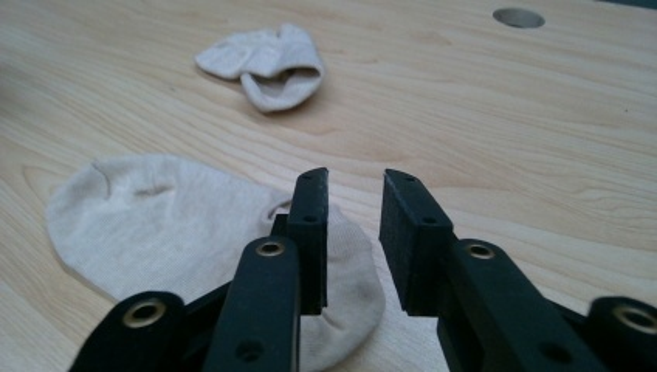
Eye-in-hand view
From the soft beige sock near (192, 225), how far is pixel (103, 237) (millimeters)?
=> 45 mm
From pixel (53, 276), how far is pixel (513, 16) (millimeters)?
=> 432 mm
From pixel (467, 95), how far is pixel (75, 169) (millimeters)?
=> 271 mm
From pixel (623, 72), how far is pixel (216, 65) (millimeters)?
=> 331 mm
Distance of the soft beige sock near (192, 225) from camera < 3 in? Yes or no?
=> No
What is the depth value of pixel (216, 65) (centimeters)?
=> 26.8 cm
